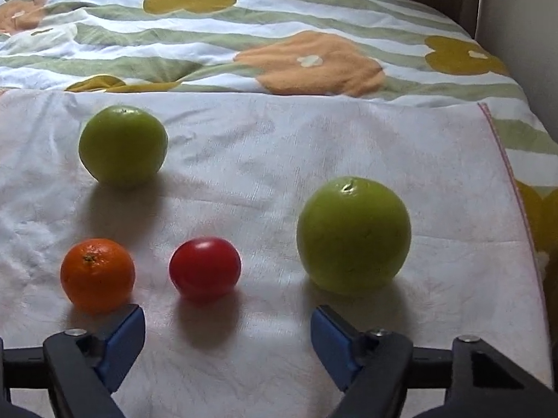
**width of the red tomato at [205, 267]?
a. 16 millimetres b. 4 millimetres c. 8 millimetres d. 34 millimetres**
d. 34 millimetres

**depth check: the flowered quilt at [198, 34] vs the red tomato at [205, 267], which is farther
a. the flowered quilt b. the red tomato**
a. the flowered quilt

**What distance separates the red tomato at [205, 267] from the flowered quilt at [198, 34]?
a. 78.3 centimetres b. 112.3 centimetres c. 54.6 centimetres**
a. 78.3 centimetres

